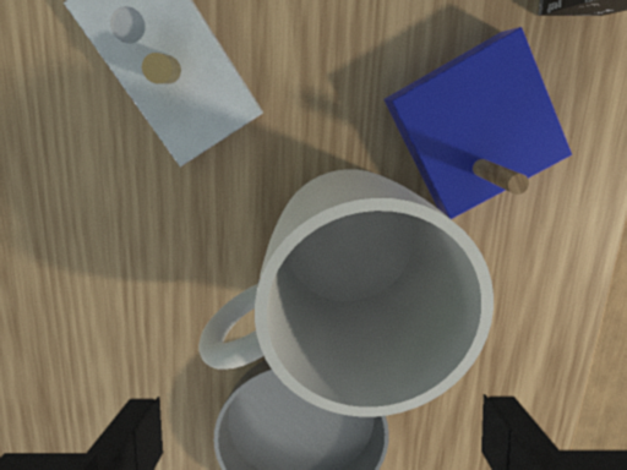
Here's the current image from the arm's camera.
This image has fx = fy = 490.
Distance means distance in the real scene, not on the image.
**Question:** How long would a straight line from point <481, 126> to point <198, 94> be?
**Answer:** about 13 centimetres

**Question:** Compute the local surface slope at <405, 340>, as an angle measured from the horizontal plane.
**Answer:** about 87°

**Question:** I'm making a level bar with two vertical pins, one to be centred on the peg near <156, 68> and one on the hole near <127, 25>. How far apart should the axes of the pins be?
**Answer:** about 2 centimetres

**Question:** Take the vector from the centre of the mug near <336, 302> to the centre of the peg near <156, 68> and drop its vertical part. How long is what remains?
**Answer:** about 12 centimetres

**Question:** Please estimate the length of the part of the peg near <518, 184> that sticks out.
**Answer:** about 4 centimetres

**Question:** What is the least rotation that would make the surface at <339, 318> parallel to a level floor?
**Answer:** about 85°

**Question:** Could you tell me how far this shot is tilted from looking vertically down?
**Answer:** about 17°

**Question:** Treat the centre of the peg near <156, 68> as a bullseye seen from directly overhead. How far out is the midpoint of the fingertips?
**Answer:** about 11 centimetres

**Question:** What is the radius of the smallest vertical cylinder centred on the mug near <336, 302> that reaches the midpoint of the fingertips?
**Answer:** about 2 centimetres

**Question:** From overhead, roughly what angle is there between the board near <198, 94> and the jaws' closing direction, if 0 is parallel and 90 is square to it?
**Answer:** about 59°

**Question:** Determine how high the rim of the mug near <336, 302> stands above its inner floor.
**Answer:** about 8 centimetres

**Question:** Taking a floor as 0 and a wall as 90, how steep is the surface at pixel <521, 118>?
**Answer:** about 0°

